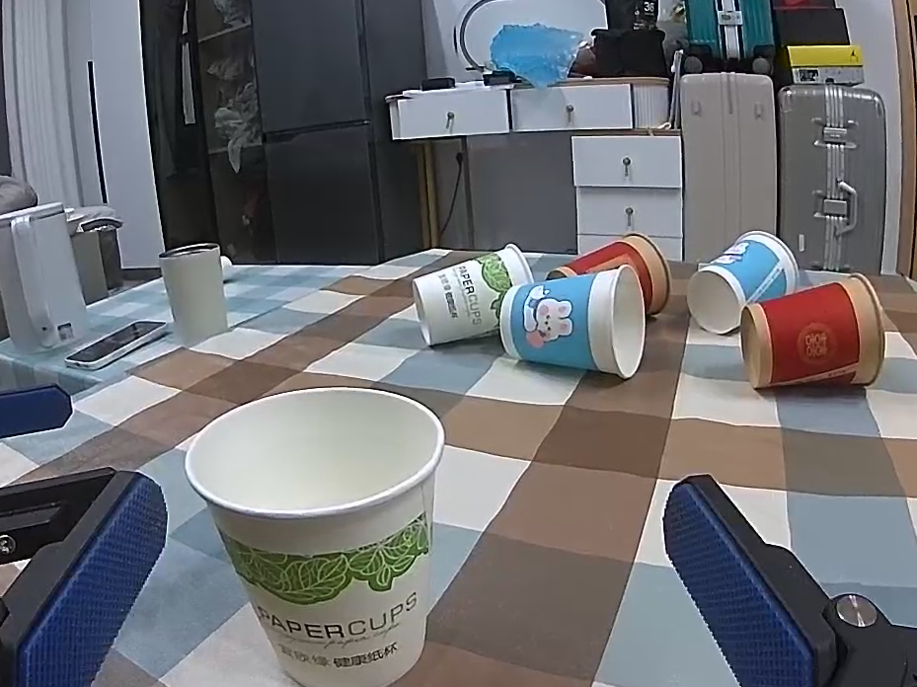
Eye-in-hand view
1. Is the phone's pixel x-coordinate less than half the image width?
yes
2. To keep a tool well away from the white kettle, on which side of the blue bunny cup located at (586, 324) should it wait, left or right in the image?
right
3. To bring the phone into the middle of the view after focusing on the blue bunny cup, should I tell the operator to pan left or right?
left
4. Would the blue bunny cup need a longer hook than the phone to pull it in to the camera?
no
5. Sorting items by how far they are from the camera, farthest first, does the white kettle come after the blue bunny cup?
no
